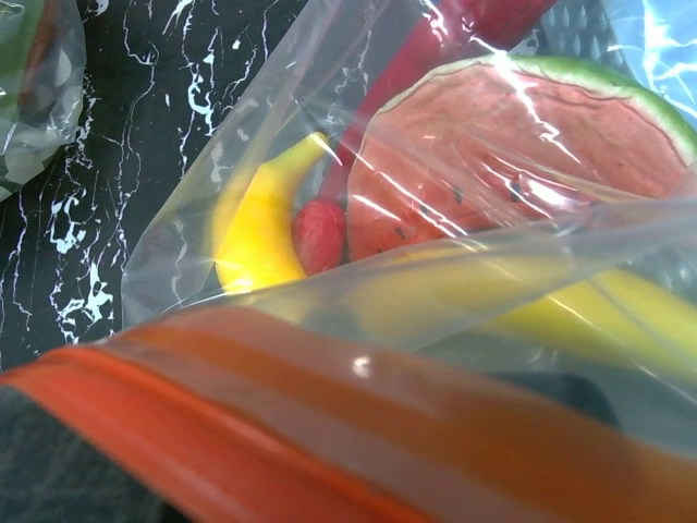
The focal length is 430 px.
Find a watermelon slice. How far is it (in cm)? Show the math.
Location: (499, 141)
Endpoints: (351, 171), (672, 107)
Size in pixels = sqrt((672 - 351)**2 + (171 - 107)**2) = 327 px
Actual size ~ 15.0 cm
Depth = focal length * actual size / size in pixels = 430 * 15.0 / 327 = 19.7 cm
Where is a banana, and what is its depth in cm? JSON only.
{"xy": [255, 256], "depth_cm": 21.5}
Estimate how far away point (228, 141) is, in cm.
26.6
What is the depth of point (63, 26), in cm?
27.7
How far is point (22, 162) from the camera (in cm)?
27.7
